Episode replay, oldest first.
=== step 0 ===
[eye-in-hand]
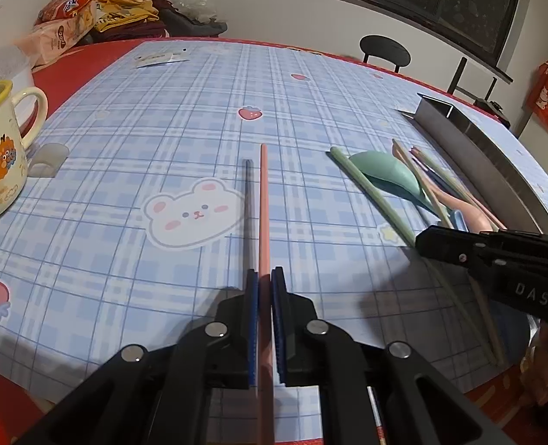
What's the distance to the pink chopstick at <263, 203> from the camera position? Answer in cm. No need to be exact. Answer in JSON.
{"value_cm": 16}
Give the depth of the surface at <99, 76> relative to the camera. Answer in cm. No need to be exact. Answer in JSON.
{"value_cm": 29}
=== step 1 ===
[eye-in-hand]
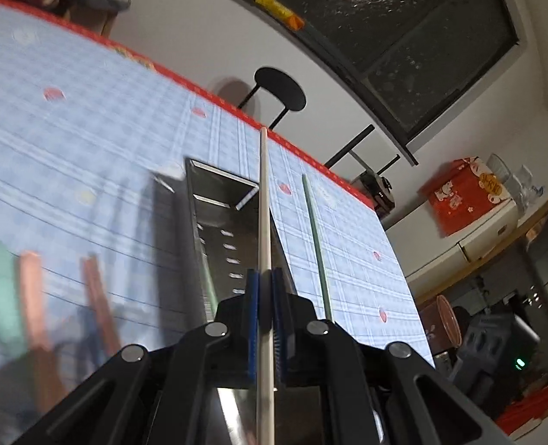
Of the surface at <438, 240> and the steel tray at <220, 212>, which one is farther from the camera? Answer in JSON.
{"value": "surface at <438, 240>"}
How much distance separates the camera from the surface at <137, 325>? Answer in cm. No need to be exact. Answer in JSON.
{"value_cm": 16}
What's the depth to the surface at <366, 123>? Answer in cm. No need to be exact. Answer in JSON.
{"value_cm": 139}
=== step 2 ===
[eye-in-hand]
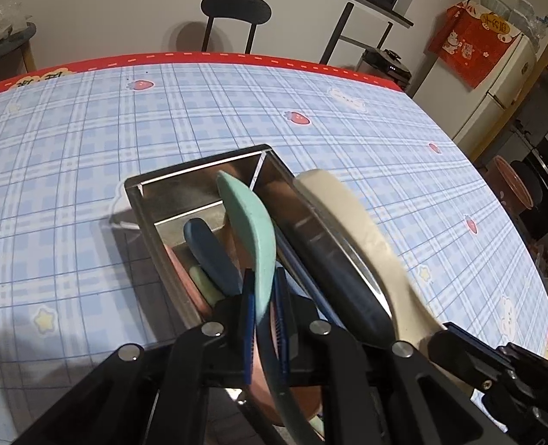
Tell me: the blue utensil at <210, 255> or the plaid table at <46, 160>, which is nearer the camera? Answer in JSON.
{"value": "blue utensil"}
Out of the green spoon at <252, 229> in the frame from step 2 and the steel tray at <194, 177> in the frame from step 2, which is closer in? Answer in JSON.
{"value": "green spoon"}
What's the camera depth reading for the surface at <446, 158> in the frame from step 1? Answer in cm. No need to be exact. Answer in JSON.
{"value_cm": 168}
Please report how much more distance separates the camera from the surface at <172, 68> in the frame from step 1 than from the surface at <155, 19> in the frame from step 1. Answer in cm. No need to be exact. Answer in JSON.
{"value_cm": 20}
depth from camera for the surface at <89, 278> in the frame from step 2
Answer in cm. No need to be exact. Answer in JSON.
{"value_cm": 13}
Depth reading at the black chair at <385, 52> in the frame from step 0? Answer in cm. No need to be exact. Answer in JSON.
{"value_cm": 95}
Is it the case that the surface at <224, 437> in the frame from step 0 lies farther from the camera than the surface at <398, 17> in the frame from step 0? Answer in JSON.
{"value": false}
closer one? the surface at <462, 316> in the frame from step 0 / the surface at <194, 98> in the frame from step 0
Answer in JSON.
{"value": "surface at <462, 316> in the frame from step 0"}
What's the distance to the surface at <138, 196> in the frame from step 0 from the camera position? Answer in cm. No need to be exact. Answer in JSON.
{"value_cm": 16}
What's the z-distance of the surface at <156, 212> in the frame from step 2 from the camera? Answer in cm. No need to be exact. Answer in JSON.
{"value_cm": 15}
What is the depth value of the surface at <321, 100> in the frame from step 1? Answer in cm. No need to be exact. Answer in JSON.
{"value_cm": 125}
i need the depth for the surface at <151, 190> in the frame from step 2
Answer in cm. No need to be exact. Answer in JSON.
{"value_cm": 13}
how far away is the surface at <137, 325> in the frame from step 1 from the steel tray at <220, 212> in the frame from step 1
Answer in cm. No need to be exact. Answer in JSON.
{"value_cm": 16}
